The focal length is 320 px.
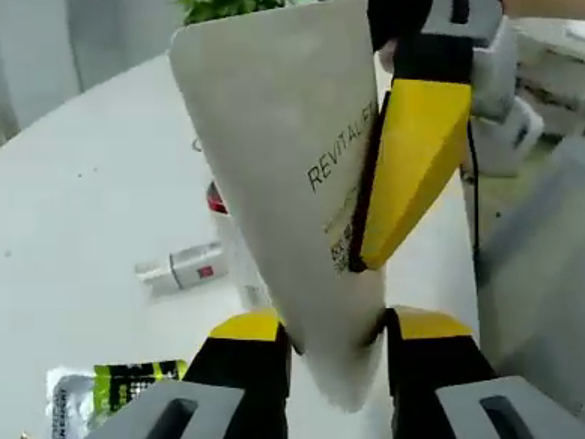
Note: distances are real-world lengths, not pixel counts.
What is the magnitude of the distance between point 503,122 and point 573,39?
1288 millimetres

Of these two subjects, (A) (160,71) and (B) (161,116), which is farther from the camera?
(A) (160,71)

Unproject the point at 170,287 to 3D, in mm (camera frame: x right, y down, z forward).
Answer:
(-121, 70, 295)

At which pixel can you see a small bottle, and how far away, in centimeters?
(182, 266), 28.9 centimeters

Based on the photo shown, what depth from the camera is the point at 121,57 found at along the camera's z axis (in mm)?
2430

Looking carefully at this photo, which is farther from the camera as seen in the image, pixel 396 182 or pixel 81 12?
pixel 81 12

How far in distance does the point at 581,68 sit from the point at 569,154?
225.0cm

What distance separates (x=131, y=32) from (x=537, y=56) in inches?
129.21

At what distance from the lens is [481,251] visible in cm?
30.0

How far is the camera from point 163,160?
1.618 feet

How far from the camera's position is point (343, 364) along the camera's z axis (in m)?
0.101

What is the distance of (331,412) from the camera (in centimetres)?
20.8

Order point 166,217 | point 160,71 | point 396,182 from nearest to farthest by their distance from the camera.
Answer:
point 396,182, point 166,217, point 160,71

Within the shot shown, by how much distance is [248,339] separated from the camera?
9.2 cm

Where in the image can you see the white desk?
[27,254]

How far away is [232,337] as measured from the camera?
93 millimetres

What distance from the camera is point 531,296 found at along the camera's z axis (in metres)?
0.227

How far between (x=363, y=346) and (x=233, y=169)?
7.7 cm

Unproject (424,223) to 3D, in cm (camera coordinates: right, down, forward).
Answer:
(15.2, 0.7, 34.6)
